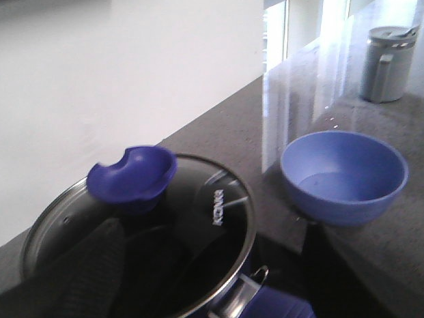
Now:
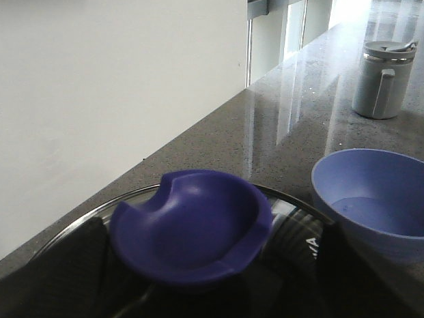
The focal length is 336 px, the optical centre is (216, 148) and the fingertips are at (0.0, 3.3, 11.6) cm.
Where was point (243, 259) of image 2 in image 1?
[151, 193]
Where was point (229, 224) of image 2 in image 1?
[153, 177]
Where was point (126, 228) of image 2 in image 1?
[96, 177]
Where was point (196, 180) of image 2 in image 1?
[142, 152]
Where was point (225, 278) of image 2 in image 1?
[137, 200]
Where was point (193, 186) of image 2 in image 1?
[140, 155]
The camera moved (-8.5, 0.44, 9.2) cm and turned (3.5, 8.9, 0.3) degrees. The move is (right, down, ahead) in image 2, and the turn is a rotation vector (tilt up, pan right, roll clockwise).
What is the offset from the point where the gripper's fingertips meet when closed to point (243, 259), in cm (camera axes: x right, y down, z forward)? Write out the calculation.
Same point in image 1: (151, 193)
Lens distortion: small
Without the rotation = (151, 193) rotated by (-3.5, -8.9, -0.3) degrees = (94, 217)
Shift in x = 94 - 243 = -149 px
Pixels from centre = 94 - 216 = -122 px
Depth = (focal length × move right - pixels from centre × move ahead) / shift = (336 × (-8.5) - (-122) × 9.2) / (-149) = (-2856 - (-1122.4)) / (-149) = -1733.6 / (-149) = 11.6 cm
Right of the camera = (x - centre x) × depth / focal length = (243 - 216) × 11.6 / 336 = 0.9 cm
Down from the camera = (y - centre y) × depth / focal length = (259 - 148) × 11.6 / 336 = 3.8 cm
From the fingertips = (right, down, depth) - fingertips = (0.9, 3.8, 11.6) - (0.0, 3.3, 11.6) = (0.9, 0.5, 0.0) cm
Between the fingers? yes
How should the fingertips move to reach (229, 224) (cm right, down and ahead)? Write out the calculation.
Same point in image 1: (153, 177)
Lens distortion: small
Without the rotation = (153, 177) rotated by (-3.5, -8.9, -0.3) degrees = (96, 200)
Shift in x = 96 - 229 = -133 px
Pixels from centre = 96 - 216 = -120 px
Depth = (focal length × move right - pixels from centre × move ahead) / shift = (336 × (-8.5) - (-120) × 9.2) / (-133) = (-2856 - (-1104)) / (-133) = -1752 / (-133) = 13.2 cm
Right of the camera = (x - centre x) × depth / focal length = (229 - 216) × 13.2 / 336 = 0.5 cm
Down from the camera = (y - centre y) × depth / focal length = (224 - 148) × 13.2 / 336 = 3.0 cm
From the fingertips = (right, down, depth) - fingertips = (0.5, 3.0, 13.2) - (0.0, 3.3, 11.6) = (0.5, -0.3, 1.6) cm
Between the fingers? no
